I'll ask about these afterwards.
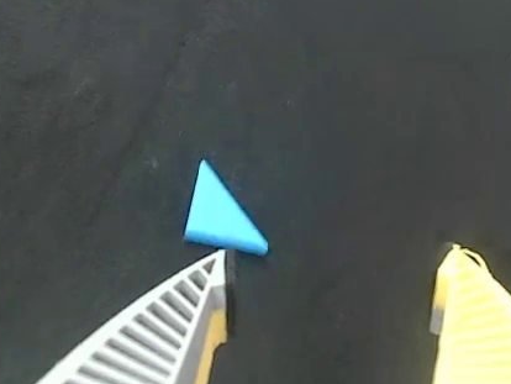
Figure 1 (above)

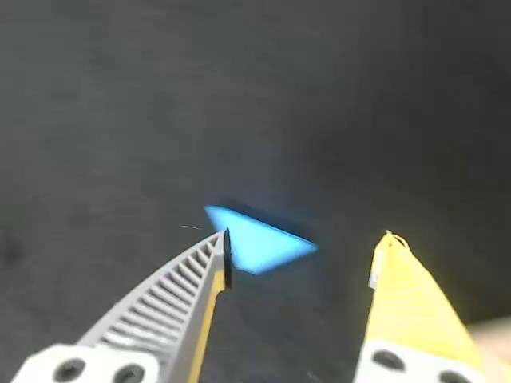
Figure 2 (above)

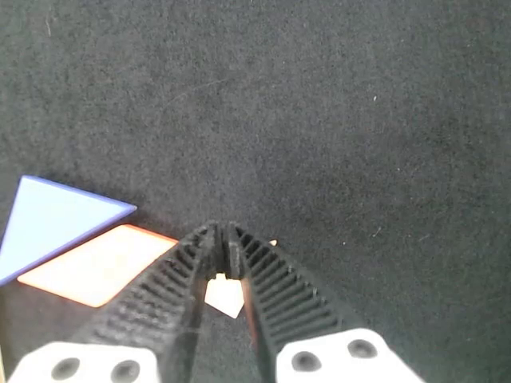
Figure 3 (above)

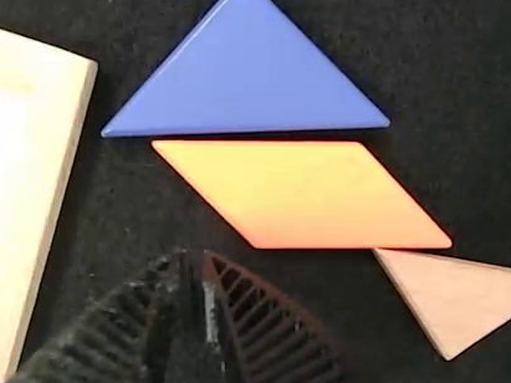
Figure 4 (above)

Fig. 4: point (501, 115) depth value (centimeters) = 14
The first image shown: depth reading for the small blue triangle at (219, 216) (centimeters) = 22
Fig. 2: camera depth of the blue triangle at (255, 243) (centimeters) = 16
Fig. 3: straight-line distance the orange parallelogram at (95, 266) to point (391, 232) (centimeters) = 12
